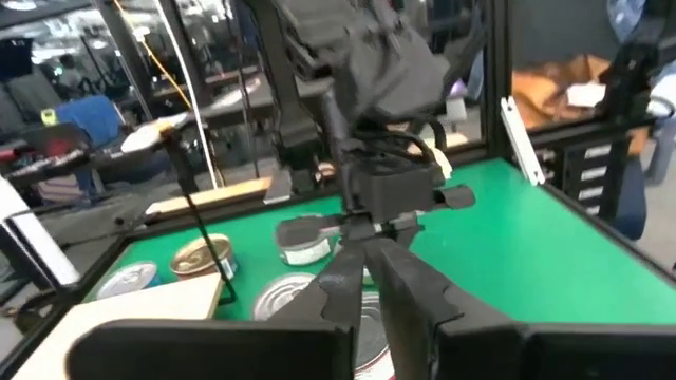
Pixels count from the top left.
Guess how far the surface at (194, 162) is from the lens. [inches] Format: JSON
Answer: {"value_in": 91.0}
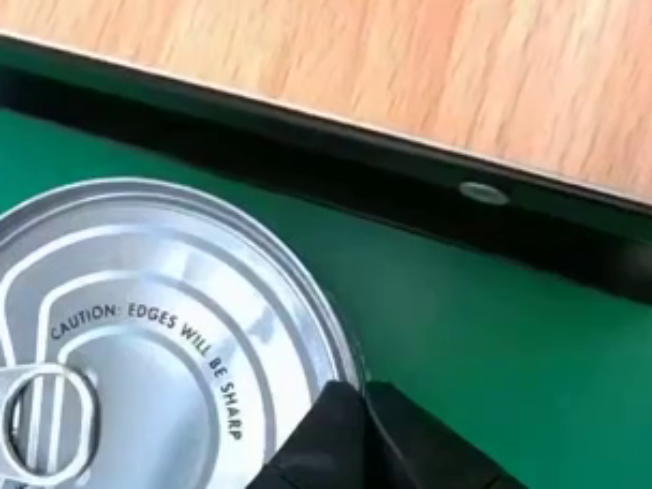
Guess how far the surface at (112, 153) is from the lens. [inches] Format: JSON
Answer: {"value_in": 6.0}
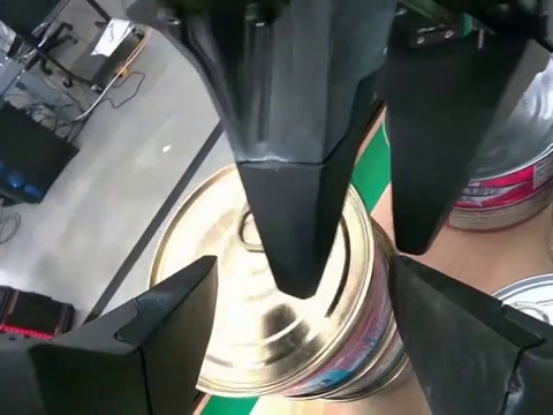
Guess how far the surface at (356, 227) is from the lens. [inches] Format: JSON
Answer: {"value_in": 4.7}
